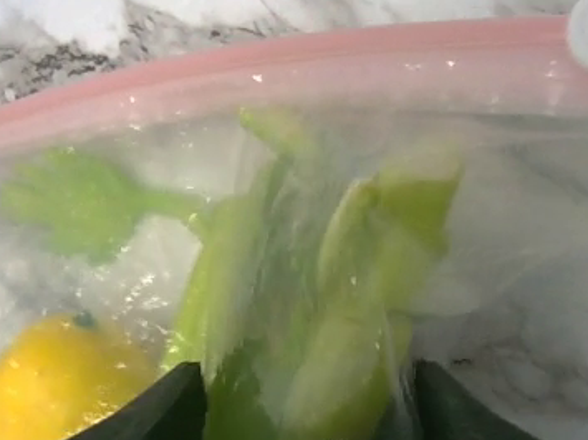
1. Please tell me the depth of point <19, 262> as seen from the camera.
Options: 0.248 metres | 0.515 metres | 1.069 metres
0.248 metres
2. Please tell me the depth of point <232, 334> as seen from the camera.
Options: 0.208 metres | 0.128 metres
0.128 metres
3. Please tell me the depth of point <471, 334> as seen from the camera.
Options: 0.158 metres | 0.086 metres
0.158 metres
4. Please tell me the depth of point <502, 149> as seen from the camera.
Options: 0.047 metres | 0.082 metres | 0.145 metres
0.145 metres
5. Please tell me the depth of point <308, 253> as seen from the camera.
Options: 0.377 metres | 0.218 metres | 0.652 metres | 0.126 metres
0.126 metres
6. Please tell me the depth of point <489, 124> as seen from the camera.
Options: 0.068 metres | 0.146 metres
0.146 metres
